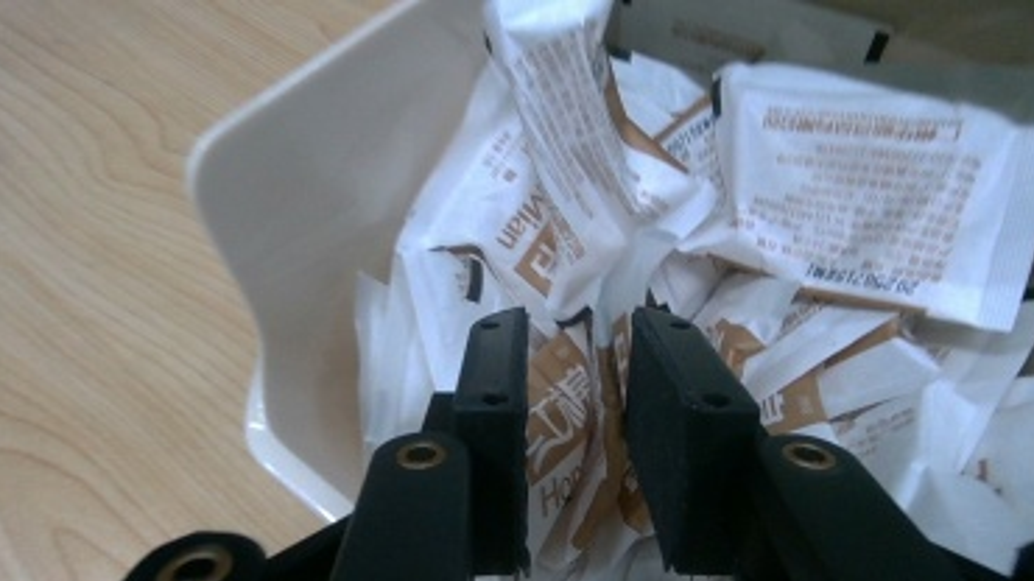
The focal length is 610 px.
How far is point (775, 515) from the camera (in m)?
0.06
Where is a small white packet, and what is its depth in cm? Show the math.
Pixel: (892, 180)
Opposite edges: (865, 299), (904, 68)
Size in pixels = √((904 - 865)² + (299 - 68)²) = 234 px
Actual size ≈ 4.8 cm
Depth = focal length × actual size / size in pixels = 610 × 4.8 / 234 = 12.5 cm
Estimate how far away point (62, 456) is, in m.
0.18
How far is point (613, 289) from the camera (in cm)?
13.5
